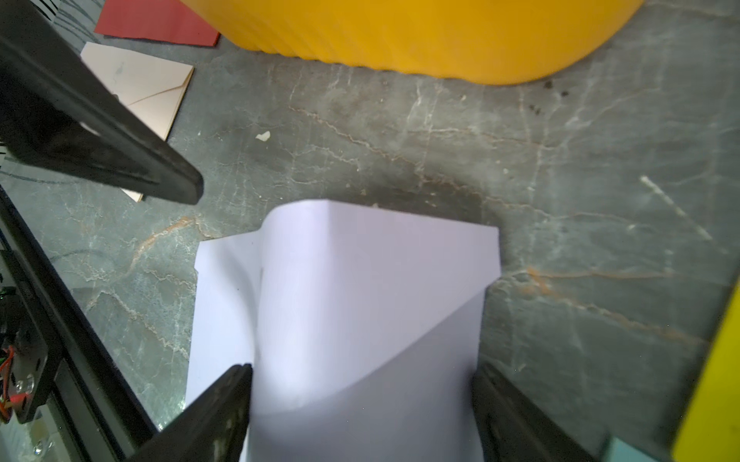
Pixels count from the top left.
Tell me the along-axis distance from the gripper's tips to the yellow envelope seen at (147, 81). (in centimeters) 19.5
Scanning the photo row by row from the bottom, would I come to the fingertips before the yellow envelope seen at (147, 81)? yes
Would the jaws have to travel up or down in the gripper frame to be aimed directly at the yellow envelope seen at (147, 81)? up
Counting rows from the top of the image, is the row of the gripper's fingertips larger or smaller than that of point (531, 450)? smaller
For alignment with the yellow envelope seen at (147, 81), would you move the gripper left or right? left
